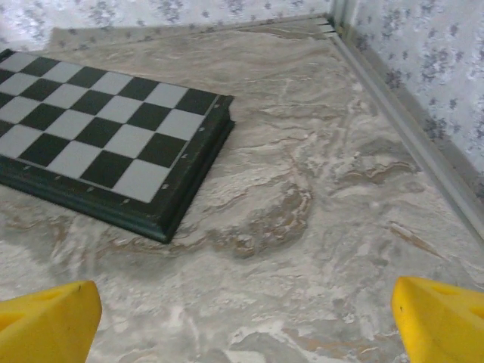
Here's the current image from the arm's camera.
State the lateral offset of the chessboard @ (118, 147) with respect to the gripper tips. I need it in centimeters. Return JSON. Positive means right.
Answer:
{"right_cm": -12.9}
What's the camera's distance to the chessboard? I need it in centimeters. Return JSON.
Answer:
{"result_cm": 30.5}
